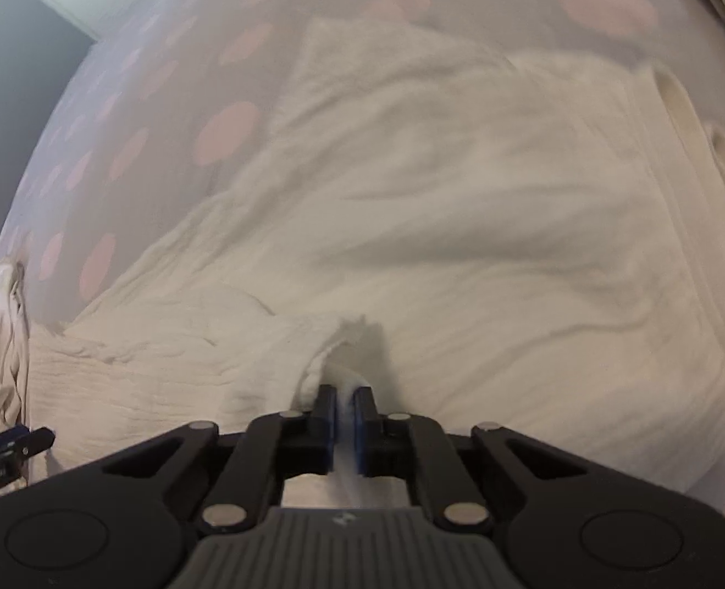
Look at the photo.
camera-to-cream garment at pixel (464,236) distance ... 16.2 centimetres
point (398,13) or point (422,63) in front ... point (422,63)
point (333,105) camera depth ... 18.9 centimetres
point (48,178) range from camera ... 61.7 centimetres
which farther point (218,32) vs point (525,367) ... point (218,32)
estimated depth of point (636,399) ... 12.4 centimetres
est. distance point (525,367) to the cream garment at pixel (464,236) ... 5.9 centimetres
